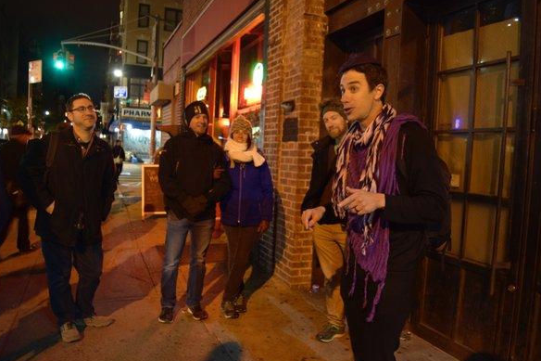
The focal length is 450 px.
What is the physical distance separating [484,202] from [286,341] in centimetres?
202

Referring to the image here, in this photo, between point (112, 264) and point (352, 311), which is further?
point (112, 264)

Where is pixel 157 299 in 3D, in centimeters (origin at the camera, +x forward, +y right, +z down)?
(495, -124, 130)

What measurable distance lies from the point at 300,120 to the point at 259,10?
2.30m

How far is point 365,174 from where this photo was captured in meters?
2.07

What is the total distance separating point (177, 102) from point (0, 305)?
944cm

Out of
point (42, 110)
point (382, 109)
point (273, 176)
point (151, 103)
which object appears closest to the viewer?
point (382, 109)

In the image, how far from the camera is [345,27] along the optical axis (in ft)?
16.3

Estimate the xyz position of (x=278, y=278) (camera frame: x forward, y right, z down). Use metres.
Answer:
(5.65, 0.10, 1.23)

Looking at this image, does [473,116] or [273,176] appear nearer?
[473,116]

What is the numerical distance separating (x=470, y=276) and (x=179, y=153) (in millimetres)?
2666

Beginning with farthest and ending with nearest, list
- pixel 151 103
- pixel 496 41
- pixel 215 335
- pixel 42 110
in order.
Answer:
pixel 42 110 → pixel 151 103 → pixel 215 335 → pixel 496 41

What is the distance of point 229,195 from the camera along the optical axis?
14.5ft

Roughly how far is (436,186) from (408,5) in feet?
8.47

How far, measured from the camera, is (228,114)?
9702mm

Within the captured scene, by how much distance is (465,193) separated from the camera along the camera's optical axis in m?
3.56

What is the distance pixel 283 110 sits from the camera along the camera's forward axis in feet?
18.8

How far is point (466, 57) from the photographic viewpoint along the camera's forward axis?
142 inches

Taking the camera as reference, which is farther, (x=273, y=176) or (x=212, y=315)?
(x=273, y=176)

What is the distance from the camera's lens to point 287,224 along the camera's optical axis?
5.46 meters

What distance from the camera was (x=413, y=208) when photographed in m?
1.85

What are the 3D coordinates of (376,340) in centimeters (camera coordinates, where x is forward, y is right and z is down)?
(207, 49, 73)

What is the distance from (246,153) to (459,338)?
2.42 metres
